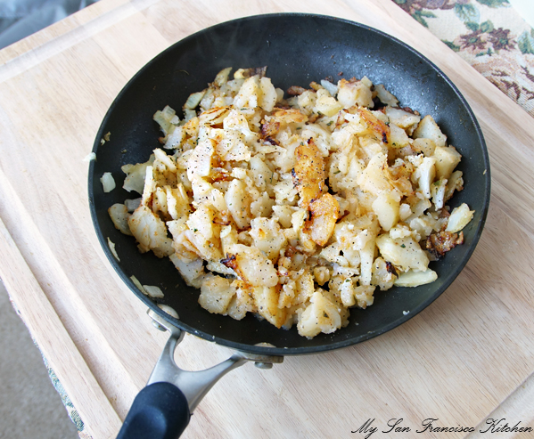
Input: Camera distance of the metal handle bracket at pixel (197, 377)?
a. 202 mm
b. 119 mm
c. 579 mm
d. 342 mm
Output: d
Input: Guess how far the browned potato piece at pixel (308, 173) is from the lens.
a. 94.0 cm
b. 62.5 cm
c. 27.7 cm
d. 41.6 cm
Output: d
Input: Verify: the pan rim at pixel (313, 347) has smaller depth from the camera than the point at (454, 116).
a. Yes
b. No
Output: a
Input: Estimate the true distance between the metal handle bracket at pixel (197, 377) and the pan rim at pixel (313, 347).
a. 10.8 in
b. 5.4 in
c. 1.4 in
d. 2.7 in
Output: d
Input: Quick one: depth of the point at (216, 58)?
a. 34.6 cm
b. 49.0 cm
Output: b
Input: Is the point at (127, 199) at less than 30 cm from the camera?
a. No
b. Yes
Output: a
